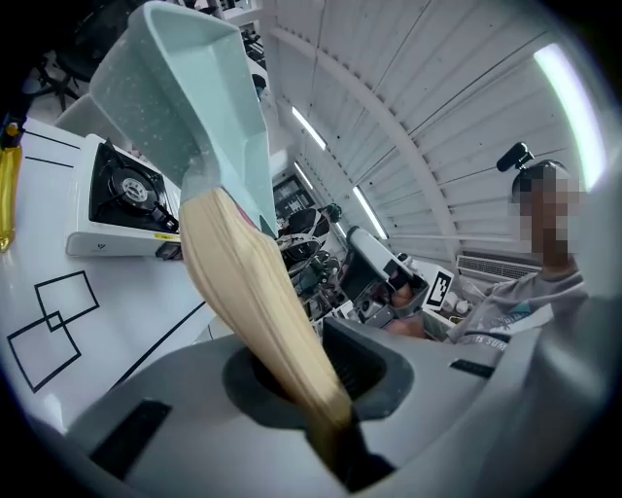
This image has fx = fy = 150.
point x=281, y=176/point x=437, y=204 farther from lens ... point x=281, y=176
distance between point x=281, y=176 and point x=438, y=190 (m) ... 4.5
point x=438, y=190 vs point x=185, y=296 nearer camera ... point x=185, y=296
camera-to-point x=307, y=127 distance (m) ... 2.6
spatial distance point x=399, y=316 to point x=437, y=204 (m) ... 2.1
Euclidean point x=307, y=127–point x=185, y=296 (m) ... 3.6
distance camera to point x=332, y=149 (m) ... 3.2
